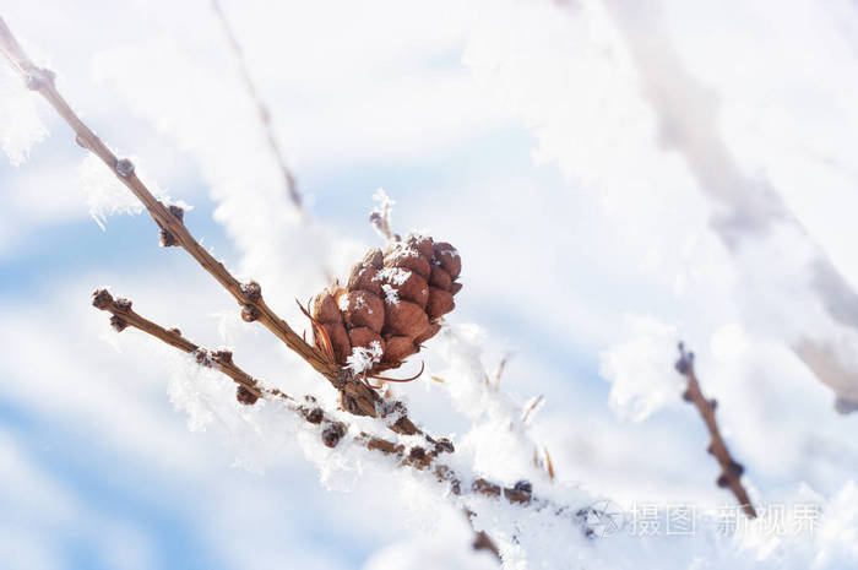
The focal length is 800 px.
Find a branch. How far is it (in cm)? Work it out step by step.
Position in the image: (324, 418)
Endpoints: (92, 300), (570, 510)
Span in pixels = √((570 − 92)² + (510 − 300)²) = 522 px
True span ≈ 9.4 cm
Depth = focal length × true span ÷ span in pixels = 800 × 9.4 ÷ 522 = 14.4 cm
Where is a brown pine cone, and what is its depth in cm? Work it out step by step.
Position in the image: (390, 302)
Endpoints: (316, 345), (457, 251)
Span in pixels = √((457 − 316)² + (345 − 251)²) = 169 px
True span ≈ 3.1 cm
Depth = focal length × true span ÷ span in pixels = 800 × 3.1 ÷ 169 = 14.7 cm
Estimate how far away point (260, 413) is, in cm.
14.7
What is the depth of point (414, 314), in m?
0.143
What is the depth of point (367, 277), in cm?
14.5
